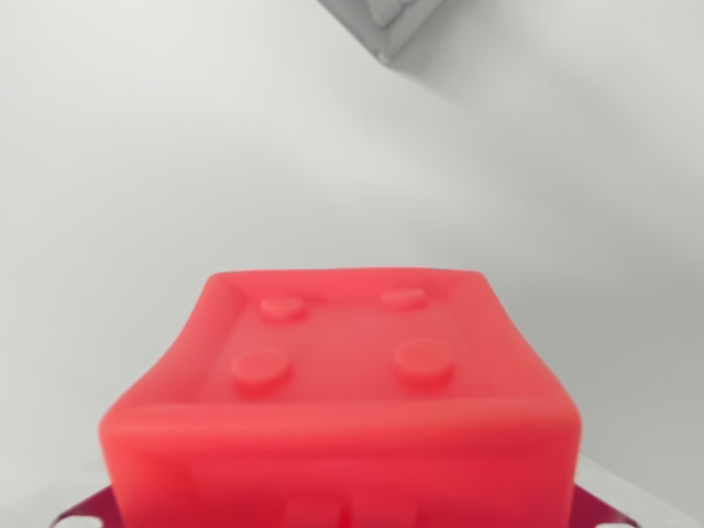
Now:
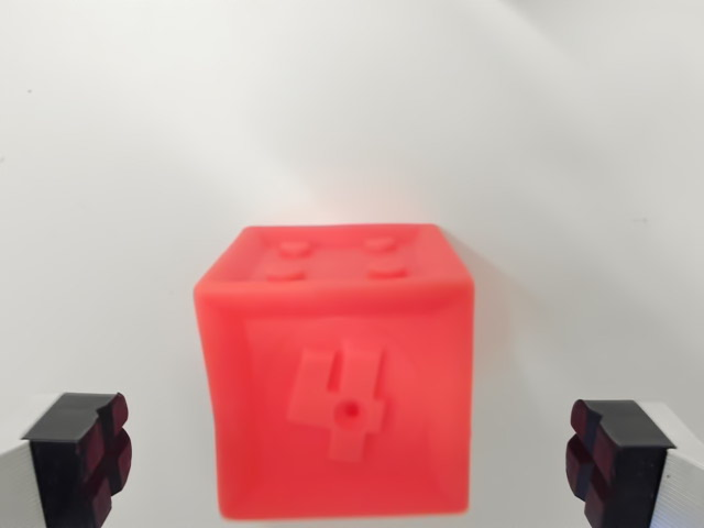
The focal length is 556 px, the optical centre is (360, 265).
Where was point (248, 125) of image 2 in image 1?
[276, 179]
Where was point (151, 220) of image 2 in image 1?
[225, 243]
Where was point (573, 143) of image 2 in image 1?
[474, 162]
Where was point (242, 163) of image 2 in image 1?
[275, 201]
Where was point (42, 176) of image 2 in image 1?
[158, 225]
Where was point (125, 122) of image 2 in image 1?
[204, 187]
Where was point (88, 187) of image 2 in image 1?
[186, 228]
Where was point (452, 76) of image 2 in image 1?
[393, 133]
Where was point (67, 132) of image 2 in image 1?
[171, 197]
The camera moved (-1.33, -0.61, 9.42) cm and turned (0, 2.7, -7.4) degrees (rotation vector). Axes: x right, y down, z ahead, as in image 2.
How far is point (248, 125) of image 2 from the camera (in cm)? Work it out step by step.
Same point in image 1: (276, 179)
Lens distortion: small
With the camera's turn undone = (276, 179) rotated by (0, -2.7, 7.4) degrees = (261, 166)
Parallax in y = 166 - 125 = 41 px
Pixels from centre = 166 - 265 = -99 px
Depth = (focal length * move down - pixels from centre * move ahead) / parallax = (556 * (-0.61) - (-99) * 9.42) / 41 = (-339.16 - (-932.58)) / 41 = 593.42 / 41 = 14.5 cm
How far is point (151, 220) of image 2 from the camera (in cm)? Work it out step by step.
Same point in image 1: (225, 243)
Lens distortion: small
With the camera's turn undone = (225, 243) rotated by (0, -2.7, 7.4) degrees = (201, 224)
Parallax in x = 201 - 151 = 50 px
Pixels from centre = 201 - 360 = -159 px
Depth = (focal length * move right - pixels from centre * move ahead) / parallax = (556 * (-1.33) - (-159) * 9.42) / 50 = (-739.48 - (-1497.78)) / 50 = 758.3 / 50 = 15.2 cm
